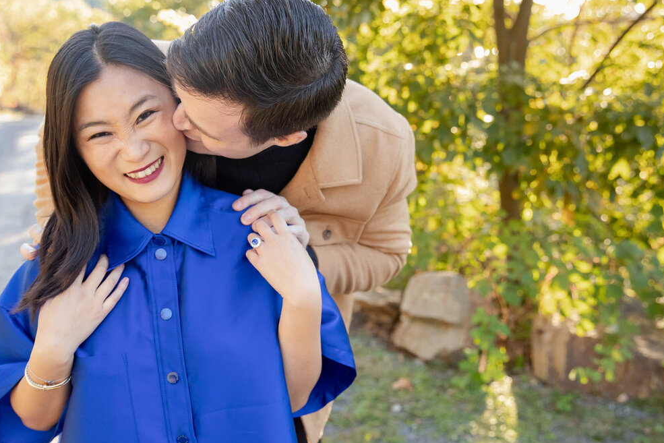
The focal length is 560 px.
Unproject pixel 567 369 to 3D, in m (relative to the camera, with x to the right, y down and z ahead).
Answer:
(1.60, 1.01, 3.81)

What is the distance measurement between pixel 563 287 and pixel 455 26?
160 cm

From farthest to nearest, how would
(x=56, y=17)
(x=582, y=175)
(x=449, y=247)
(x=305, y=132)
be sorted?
1. (x=56, y=17)
2. (x=449, y=247)
3. (x=582, y=175)
4. (x=305, y=132)

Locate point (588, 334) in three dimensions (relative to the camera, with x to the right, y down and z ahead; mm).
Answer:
(1695, 745, 3723)

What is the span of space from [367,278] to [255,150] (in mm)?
601

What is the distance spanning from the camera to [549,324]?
12.8ft

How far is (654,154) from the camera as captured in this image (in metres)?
2.89

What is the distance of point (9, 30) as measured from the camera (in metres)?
31.6

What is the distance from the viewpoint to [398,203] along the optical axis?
5.98 feet

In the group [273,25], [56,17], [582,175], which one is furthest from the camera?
[56,17]

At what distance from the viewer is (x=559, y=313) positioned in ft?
12.8

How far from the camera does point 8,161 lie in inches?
390

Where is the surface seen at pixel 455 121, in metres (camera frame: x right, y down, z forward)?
(0.67, -0.54, 3.06)

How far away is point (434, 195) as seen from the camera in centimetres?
385

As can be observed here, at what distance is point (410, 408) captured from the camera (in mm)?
3682

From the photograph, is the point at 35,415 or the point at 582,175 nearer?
the point at 35,415

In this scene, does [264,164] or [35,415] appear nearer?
[35,415]

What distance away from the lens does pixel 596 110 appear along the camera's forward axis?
3.01 metres

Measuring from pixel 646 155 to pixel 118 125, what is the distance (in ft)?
9.36

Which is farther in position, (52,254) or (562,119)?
(562,119)

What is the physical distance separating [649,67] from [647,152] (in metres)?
0.79

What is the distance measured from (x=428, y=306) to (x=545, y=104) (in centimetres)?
172

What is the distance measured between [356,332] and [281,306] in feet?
11.1
